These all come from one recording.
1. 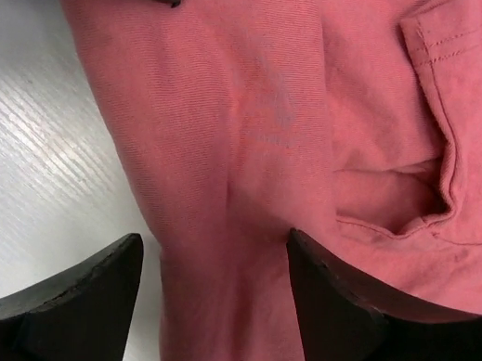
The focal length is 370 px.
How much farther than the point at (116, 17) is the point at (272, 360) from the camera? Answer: 4.8cm
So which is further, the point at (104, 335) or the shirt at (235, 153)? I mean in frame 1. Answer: The shirt at (235, 153)
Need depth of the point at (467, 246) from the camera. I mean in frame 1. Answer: 17.3cm
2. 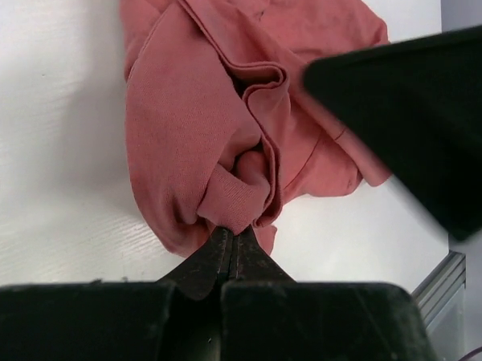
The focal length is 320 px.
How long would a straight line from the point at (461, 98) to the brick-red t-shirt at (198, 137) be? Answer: 9.8cm
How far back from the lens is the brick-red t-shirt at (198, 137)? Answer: 14.1cm
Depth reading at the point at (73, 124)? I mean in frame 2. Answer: 20.7cm
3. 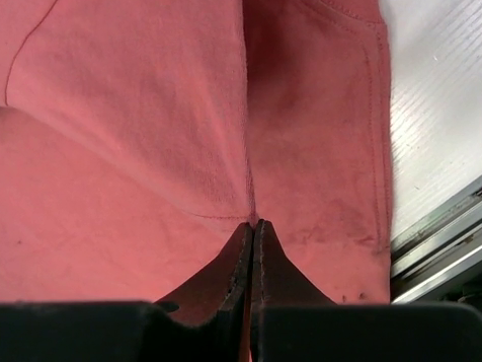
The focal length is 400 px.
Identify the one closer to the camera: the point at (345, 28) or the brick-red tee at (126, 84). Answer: The point at (345, 28)
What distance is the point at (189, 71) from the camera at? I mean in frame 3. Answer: 22.9cm
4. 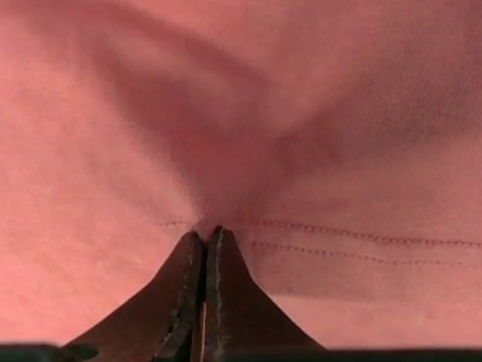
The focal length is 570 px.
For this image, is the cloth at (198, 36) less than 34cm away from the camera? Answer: Yep
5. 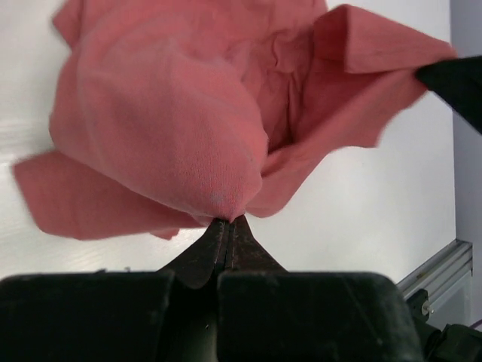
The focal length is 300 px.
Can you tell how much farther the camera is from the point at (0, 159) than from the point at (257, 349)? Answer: 19.2cm
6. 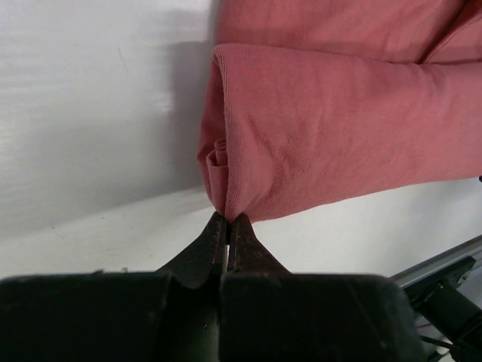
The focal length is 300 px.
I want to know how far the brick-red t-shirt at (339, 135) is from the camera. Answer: 15.2cm
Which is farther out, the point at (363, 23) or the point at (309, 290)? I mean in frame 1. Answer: The point at (363, 23)
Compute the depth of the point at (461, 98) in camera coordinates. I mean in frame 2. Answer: 9.2cm
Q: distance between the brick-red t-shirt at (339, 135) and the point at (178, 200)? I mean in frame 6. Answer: 9.4cm
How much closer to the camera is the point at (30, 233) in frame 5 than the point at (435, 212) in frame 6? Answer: 9.7cm
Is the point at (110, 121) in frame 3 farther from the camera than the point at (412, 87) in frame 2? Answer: Yep
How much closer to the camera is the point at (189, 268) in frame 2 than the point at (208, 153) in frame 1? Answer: 3.7cm
